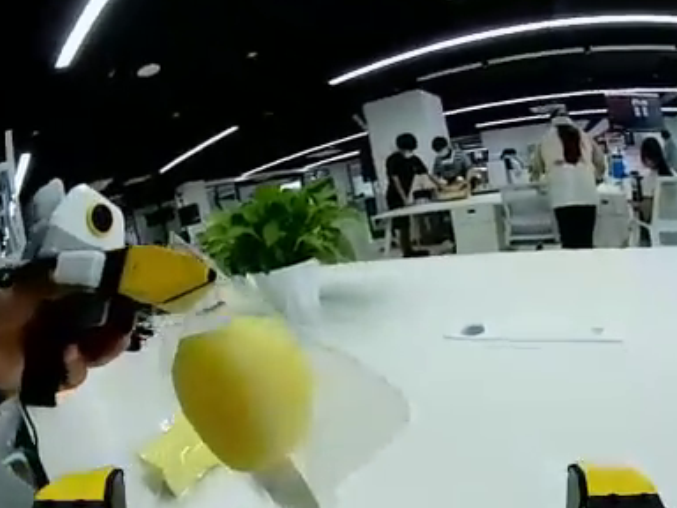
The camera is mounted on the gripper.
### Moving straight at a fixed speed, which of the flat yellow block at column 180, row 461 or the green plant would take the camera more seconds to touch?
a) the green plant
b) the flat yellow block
a)

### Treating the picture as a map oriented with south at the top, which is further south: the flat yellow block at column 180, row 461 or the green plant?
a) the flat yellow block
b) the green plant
b)

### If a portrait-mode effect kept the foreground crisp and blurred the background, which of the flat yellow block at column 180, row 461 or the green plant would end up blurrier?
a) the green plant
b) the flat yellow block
a)

